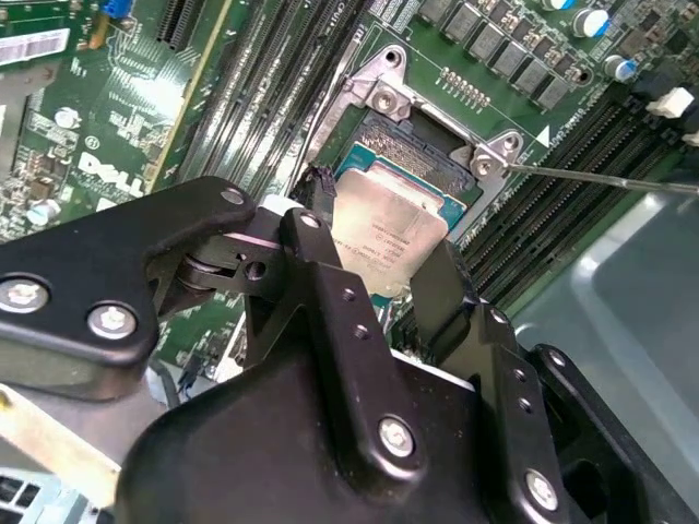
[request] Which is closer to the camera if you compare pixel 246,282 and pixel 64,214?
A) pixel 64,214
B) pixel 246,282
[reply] B
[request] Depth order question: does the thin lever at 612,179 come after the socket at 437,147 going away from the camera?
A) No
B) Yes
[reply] A
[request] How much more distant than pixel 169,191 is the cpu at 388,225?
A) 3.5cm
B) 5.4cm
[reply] B
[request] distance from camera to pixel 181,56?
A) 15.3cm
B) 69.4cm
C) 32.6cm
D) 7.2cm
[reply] A
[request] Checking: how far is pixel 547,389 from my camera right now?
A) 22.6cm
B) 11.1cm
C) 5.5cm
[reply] B
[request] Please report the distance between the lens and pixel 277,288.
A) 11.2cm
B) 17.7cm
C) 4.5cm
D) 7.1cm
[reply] A
